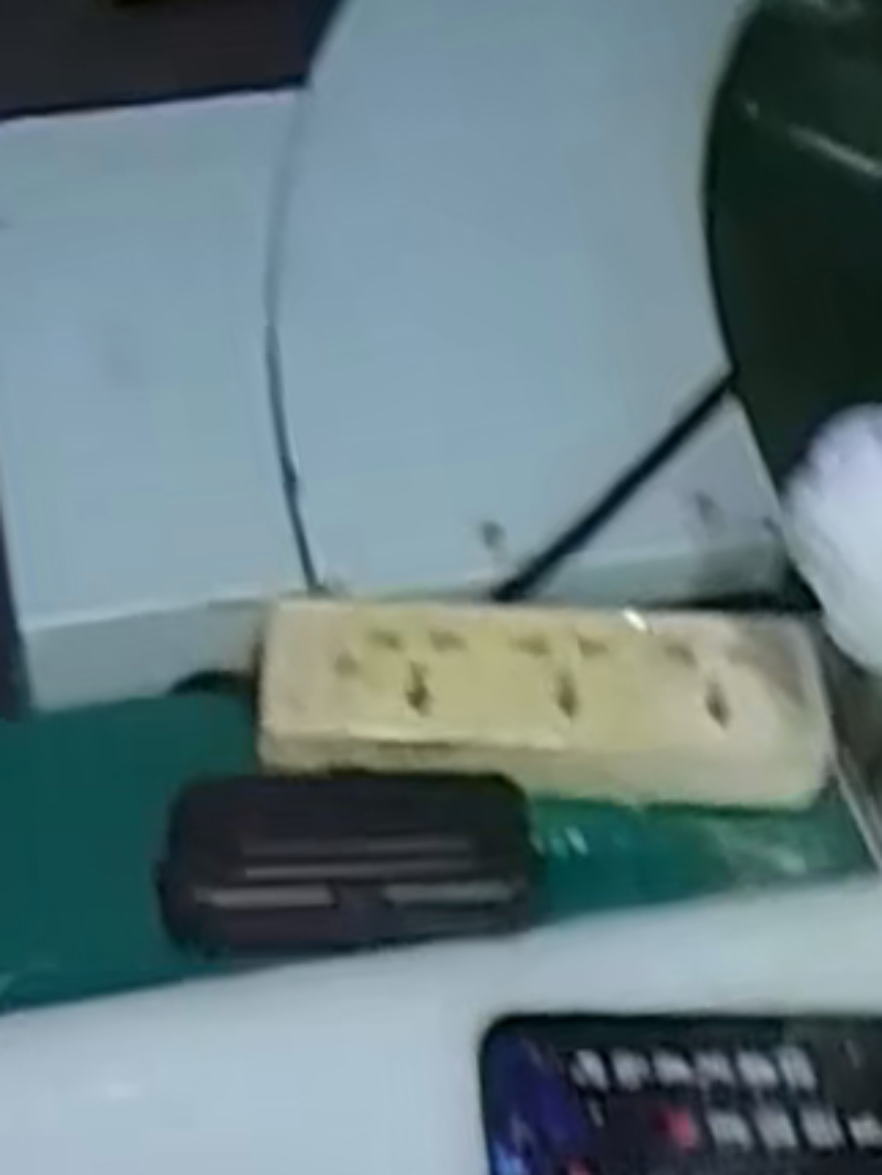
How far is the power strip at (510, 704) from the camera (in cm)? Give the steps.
Opposite edges: (256, 689), (832, 715)
Real span ~ 17.5 cm
Span in the image = sqrt((832 - 256)**2 + (715 - 689)**2) = 577 px
Focal length ~ 1970 px
Distance from the camera = focal length * real span / span in the image = 1970 * 17.5 / 577 = 59.7 cm
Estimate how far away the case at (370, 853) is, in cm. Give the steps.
Opposite edges: (156, 865), (540, 865)
Real span ~ 11.1 cm
Span in the image = 540 - 156 = 384 px
Distance from the camera = focal length * real span / span in the image = 1970 * 11.1 / 384 = 56.9 cm
